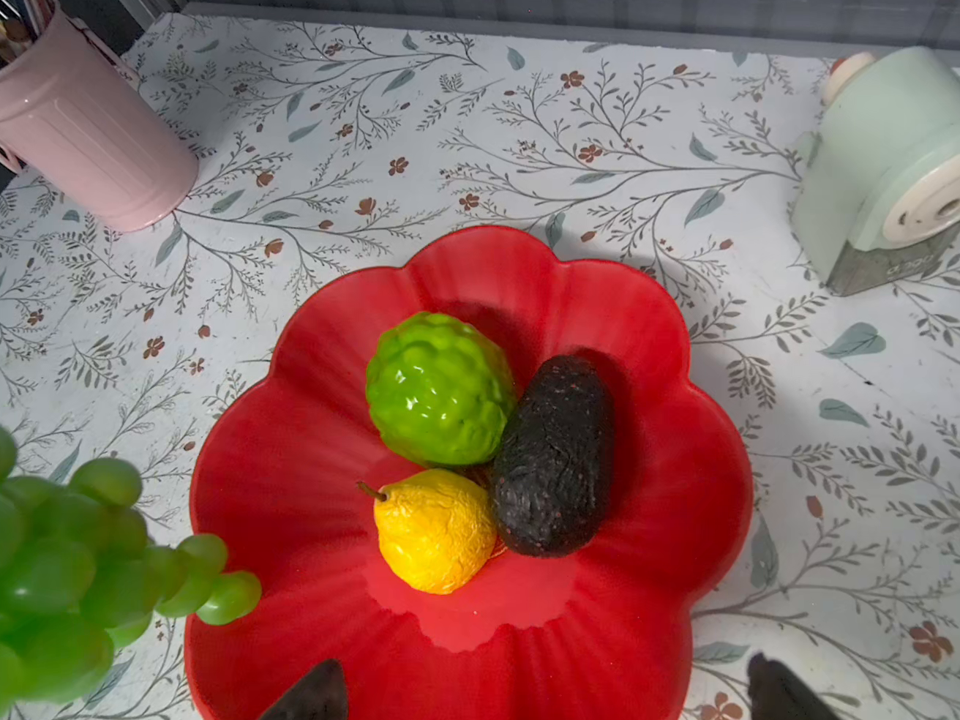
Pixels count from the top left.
With pixel columns counted from the left edge, is the centre column minus the pale green sharpener's column negative or positive?
negative
Starting your eye at the small yellow fruit near <437, 530> in the image and moving it to the pale green sharpener, does your gaze move left or right?
right
Suppose the small yellow fruit near <437, 530> is slid to the left in the camera's view while the gripper stays still. Relative to the gripper, is the small yellow fruit near <437, 530> moving away from it or toward it?
away from it
